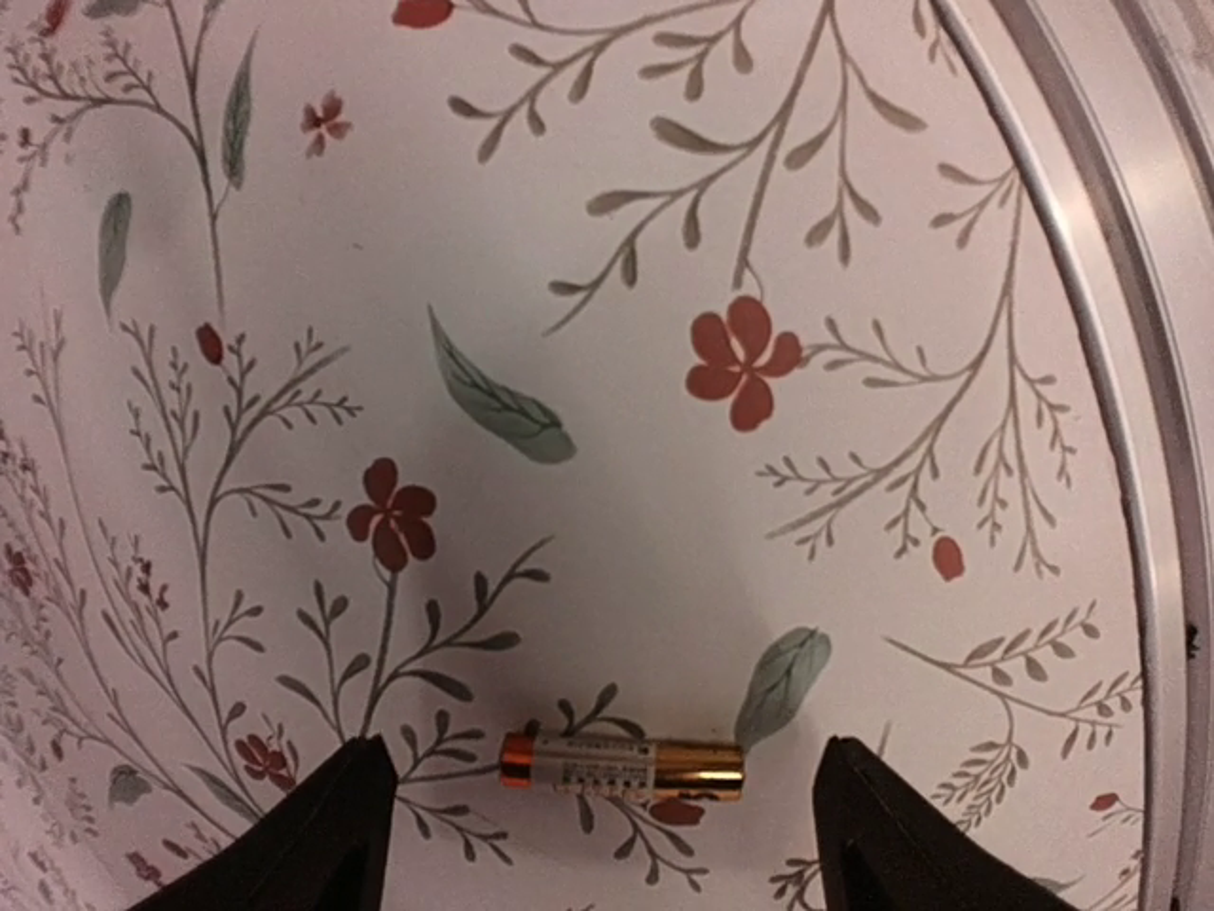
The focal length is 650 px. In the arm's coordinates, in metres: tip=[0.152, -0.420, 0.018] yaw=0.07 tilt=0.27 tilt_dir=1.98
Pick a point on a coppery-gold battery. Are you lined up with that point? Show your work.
Coppery-gold battery: pixel (623, 765)
Where the gripper would land: (612, 721)
Gap right in the image ≈ 0.003 m
Gap up in the image ≈ -0.006 m
Image right, in the arm's axes = (cos(yaw), sin(yaw)) = (cos(0.07), sin(0.07)) = (0.998, 0.070)
Image up, in the arm's axes = (-sin(yaw), cos(yaw)) = (-0.070, 0.998)
Move = gap right · image right + gap up · image up = 0.003 · (0.998, 0.070) + (-0.006) · (-0.070, 0.998) = (0.003, -0.006) m
New position = tip + move = (0.152, -0.420) + (0.003, -0.006) = (0.155, -0.426) m
Distance to move = √(0.003² + (-0.006)²) = 0.007 m
Lined up (within 0.02 m)? 0.007 < 0.02, so yes
